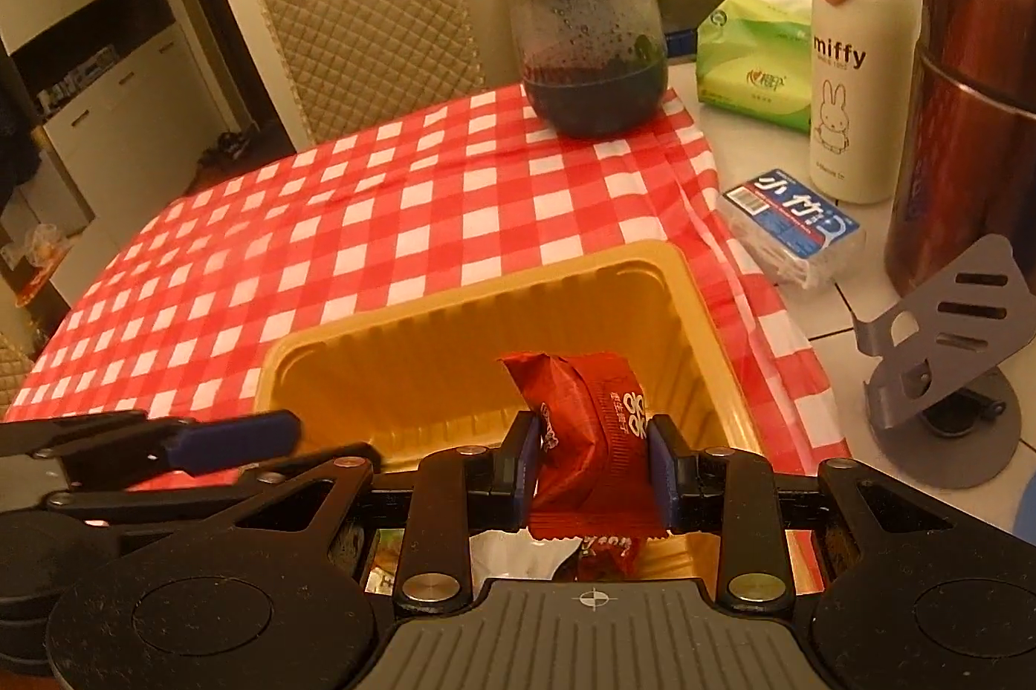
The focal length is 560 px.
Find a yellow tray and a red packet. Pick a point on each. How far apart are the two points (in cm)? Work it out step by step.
Yellow tray: at (415, 378), depth ≈ 26.7 cm
Red packet: at (592, 482), depth ≈ 12.3 cm
Gap across the image ≈ 8.9 cm
Depth gap = 26.7 - 12.3 = 14.4 cm
Straight-line distance = √(gap across the image² + depth gap²) = √(8.9² + 14.4²) = 16.9 cm
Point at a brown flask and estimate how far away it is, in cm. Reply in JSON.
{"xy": [1025, 43], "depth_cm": 15.9}
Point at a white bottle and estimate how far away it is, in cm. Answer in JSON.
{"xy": [864, 23], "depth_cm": 25.9}
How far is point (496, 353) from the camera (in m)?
0.27
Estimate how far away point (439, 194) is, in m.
0.43
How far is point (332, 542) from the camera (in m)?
0.06
